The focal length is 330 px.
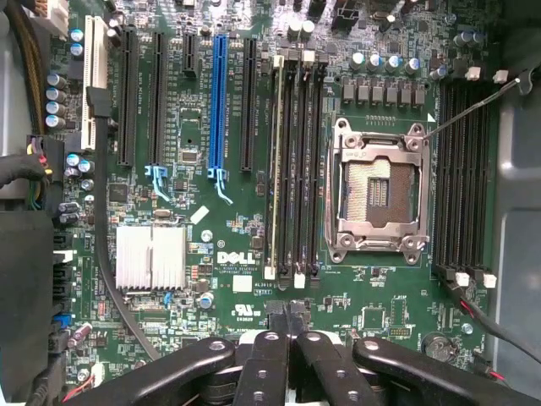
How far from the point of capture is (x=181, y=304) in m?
0.23

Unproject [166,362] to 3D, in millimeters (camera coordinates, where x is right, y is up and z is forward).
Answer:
(-28, -43, 91)

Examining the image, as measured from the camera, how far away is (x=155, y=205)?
22.8 centimetres

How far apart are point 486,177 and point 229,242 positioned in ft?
0.63

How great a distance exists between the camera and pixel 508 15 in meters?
0.24

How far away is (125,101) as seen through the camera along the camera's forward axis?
0.22m

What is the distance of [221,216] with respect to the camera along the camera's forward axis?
231 mm

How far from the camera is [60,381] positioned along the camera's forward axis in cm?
21.7

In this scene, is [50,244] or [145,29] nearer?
[50,244]

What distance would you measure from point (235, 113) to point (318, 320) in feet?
0.51

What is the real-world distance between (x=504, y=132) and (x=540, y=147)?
0.106 ft

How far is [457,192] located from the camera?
0.24 m

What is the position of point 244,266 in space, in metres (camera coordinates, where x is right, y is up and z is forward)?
(-0.017, -0.041, 0.233)

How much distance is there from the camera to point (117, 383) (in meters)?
0.08

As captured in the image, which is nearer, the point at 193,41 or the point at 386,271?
the point at 193,41

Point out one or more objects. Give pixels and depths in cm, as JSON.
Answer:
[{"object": "socket", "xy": [378, 190], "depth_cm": 23.7}, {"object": "ram", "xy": [276, 169], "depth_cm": 23.0}]

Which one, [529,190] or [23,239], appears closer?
[23,239]

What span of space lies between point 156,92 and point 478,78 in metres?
0.22
